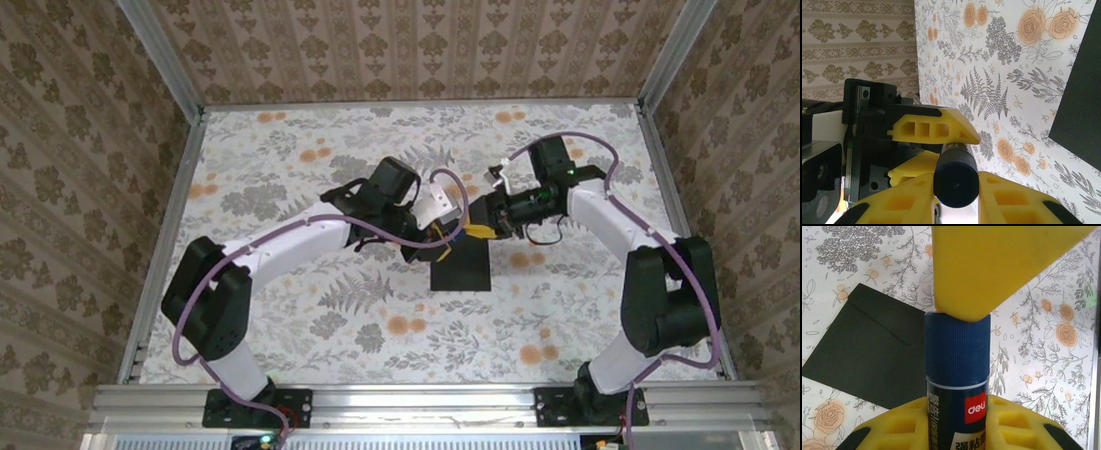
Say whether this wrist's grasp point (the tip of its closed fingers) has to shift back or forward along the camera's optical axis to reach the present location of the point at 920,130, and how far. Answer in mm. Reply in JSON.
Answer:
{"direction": "forward", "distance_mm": 36}

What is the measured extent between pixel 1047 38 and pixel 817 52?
0.690m

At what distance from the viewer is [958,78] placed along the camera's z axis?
1.373 feet

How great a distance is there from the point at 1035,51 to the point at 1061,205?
8.07 inches

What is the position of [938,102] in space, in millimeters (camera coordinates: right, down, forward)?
(-44, -29, 567)

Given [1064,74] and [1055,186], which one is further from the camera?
[1055,186]

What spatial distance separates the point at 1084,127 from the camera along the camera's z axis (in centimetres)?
18.6

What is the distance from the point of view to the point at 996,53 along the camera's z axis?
0.947 ft

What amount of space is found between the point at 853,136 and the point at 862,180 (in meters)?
0.033

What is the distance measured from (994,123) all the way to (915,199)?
27.6 centimetres

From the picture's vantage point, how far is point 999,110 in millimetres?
308

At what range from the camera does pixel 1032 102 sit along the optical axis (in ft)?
0.798

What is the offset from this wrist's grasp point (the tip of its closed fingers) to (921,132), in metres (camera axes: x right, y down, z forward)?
(-0.024, -0.021, 0.037)

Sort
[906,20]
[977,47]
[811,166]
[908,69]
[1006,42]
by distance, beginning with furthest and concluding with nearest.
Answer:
[908,69]
[906,20]
[977,47]
[1006,42]
[811,166]

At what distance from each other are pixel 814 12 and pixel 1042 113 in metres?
0.700

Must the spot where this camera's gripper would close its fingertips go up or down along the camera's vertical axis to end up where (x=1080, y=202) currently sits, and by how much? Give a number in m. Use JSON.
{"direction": "down", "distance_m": 0.068}

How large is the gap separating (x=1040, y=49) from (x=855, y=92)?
8.05 inches

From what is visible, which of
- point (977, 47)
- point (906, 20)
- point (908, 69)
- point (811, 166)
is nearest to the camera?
point (811, 166)

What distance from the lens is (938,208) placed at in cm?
71.9

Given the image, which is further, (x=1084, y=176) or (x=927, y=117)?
(x=1084, y=176)

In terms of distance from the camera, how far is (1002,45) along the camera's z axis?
0.273 meters

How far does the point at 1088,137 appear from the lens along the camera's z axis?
184mm

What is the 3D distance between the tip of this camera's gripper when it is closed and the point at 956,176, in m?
0.005

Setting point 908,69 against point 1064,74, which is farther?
point 908,69

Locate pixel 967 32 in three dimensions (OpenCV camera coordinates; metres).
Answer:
(0.028, -0.152, 0.349)

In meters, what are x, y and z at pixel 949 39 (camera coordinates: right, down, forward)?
(-0.009, -0.169, 0.425)

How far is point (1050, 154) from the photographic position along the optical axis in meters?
0.231
